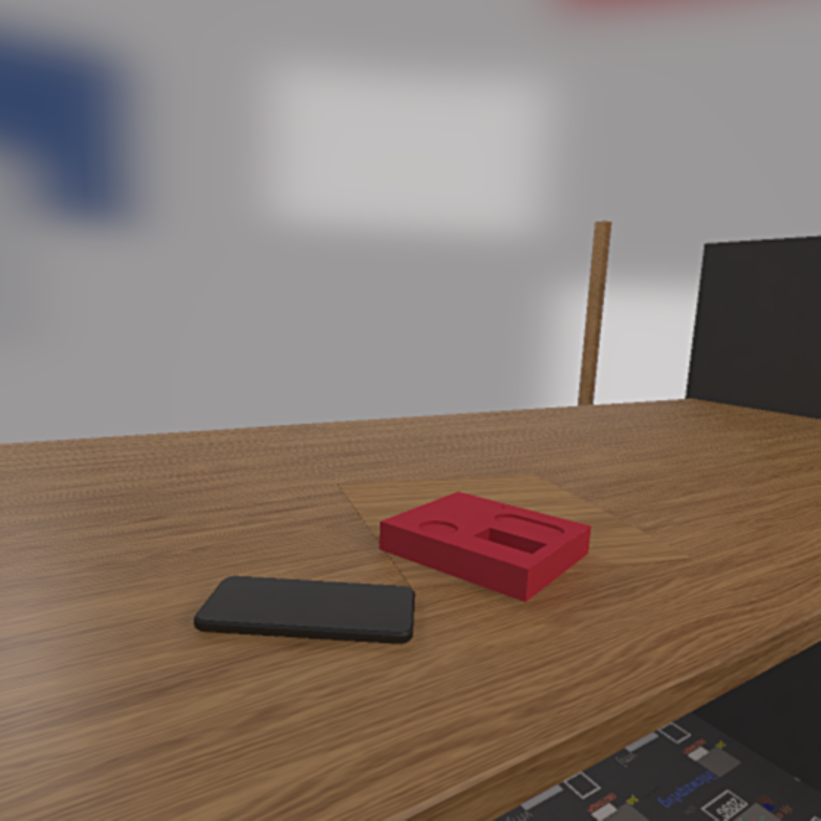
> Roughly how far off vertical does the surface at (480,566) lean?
approx. 0 degrees
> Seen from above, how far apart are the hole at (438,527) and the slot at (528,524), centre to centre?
approx. 3.2 in
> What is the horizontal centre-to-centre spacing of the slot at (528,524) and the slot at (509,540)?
approx. 1.8 in
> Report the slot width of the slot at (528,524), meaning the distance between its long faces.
approx. 1.2 in
